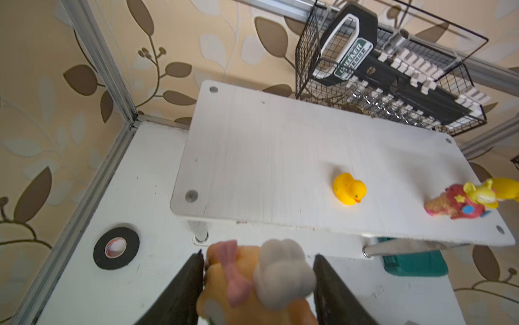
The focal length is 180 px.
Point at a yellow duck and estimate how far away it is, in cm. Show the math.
Location: (350, 190)
Edges: (341, 201), (355, 179)
Size in pixels = sqrt((355 - 341)**2 + (201 - 179)**2) = 26 px
Actual size ~ 3.1 cm
Distance from the camera = focal length * actual size / size in pixels = 180 * 3.1 / 26 = 21.5 cm
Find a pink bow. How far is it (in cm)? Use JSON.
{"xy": [226, 248], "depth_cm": 8.7}
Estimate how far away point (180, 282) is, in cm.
7.3
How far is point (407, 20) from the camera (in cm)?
38.0
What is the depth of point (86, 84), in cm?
46.2
